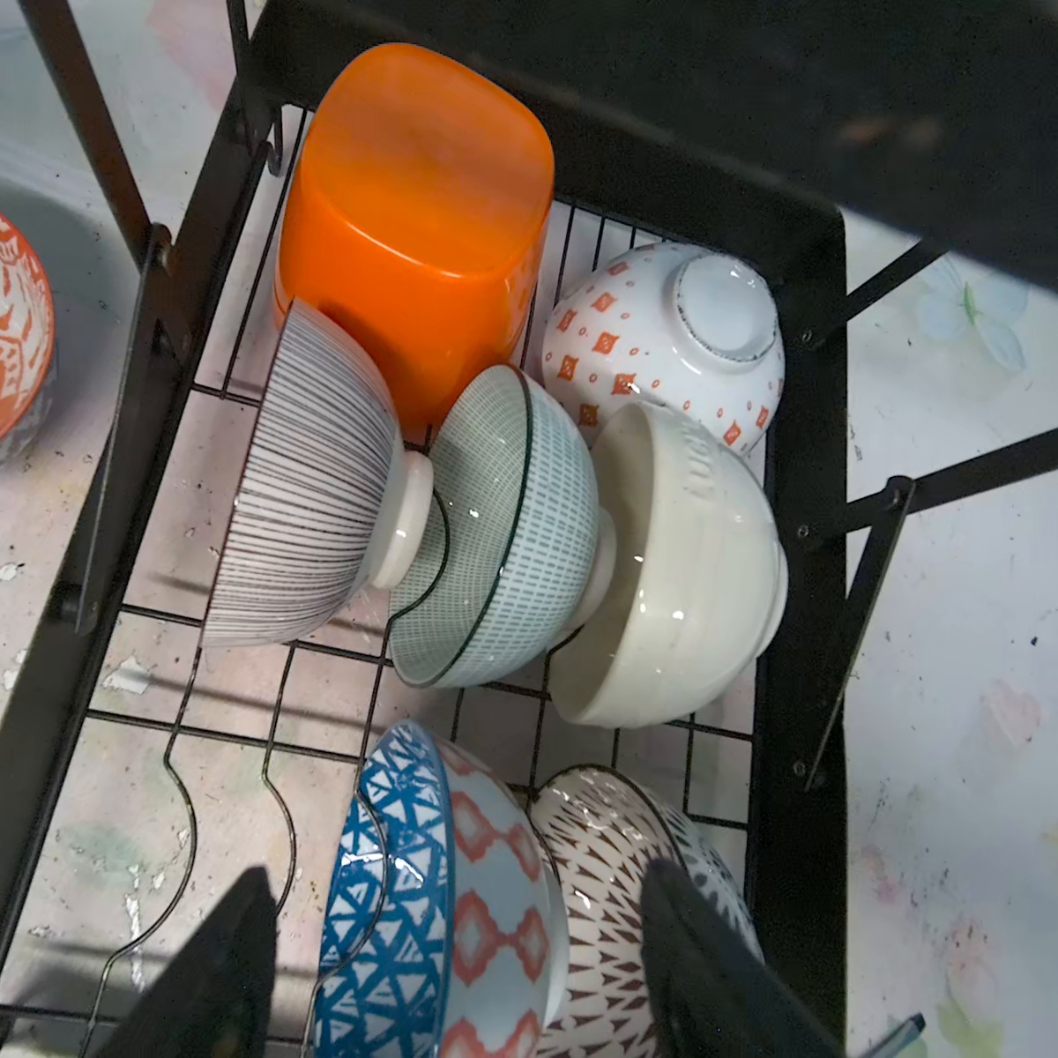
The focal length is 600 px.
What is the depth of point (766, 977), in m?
0.070
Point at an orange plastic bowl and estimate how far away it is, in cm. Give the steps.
Position in the image: (421, 192)
Edges: (286, 210), (536, 269)
Size in pixels = √((536 − 286)² + (269 − 210)²) = 257 px
Real size ≈ 8.9 cm
Depth = focal length × real size / size in pixels = 600 × 8.9 / 257 = 20.8 cm
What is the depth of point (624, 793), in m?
0.195
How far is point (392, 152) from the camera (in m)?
0.202
